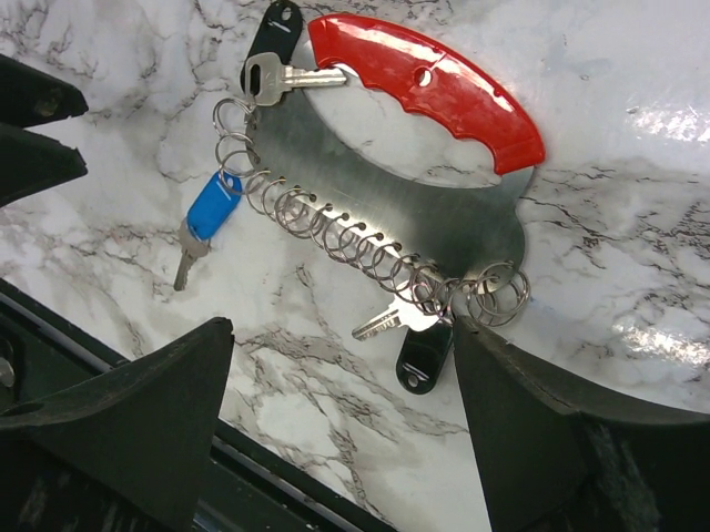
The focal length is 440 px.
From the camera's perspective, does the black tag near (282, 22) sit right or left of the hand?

left

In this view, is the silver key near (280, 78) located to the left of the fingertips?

Yes

